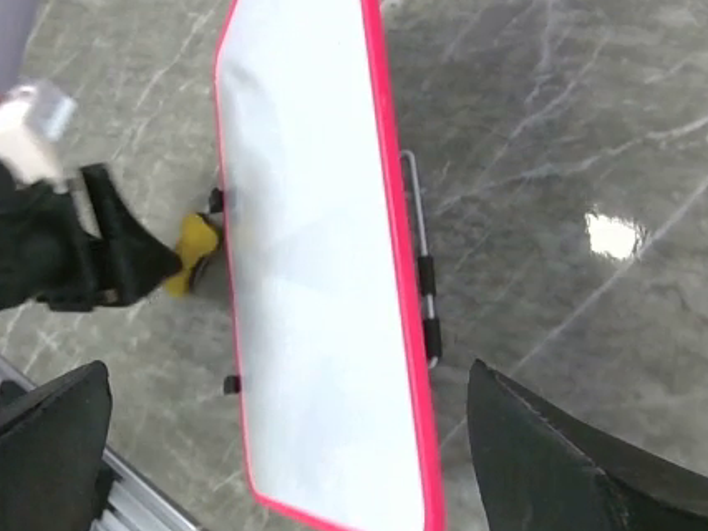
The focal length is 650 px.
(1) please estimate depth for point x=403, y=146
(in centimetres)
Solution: Around 46.5 cm
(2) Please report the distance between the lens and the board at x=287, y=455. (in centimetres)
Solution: Around 37.3 cm
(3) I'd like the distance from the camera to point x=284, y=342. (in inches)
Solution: Around 14.7 in
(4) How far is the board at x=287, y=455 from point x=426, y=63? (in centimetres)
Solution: Around 28.0 cm
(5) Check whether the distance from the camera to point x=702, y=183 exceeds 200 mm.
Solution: Yes
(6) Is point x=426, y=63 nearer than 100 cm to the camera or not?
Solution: Yes
